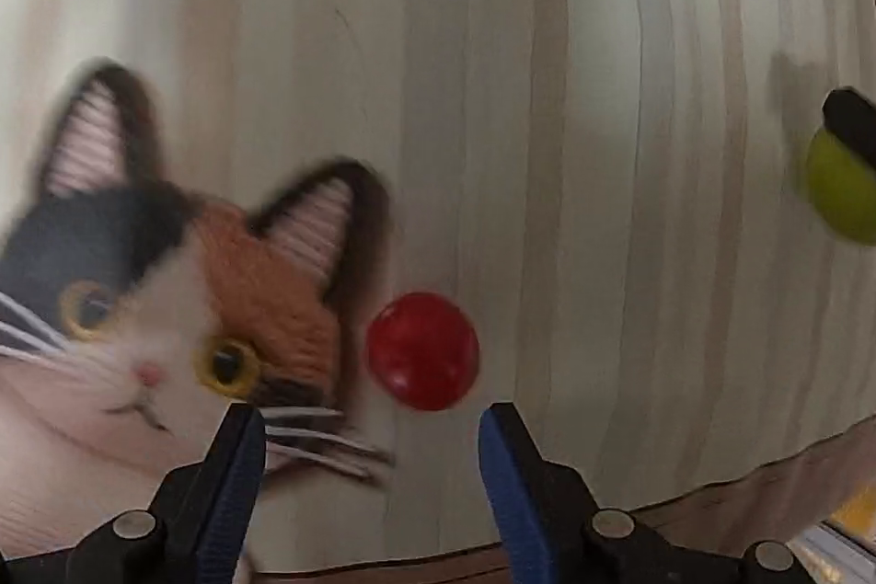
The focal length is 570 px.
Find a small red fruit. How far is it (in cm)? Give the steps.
Position in the image: (423, 350)
Edge pixels: (382, 309), (466, 394)
Size in pixels = √((466 − 382)² + (394 − 309)²) = 120 px
True size ≈ 3.3 cm
Distance = focal length × true size / size in pixels = 570 × 3.3 / 120 = 15.7 cm
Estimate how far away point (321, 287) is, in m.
0.151
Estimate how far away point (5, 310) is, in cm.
13.2
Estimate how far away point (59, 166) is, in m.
0.129
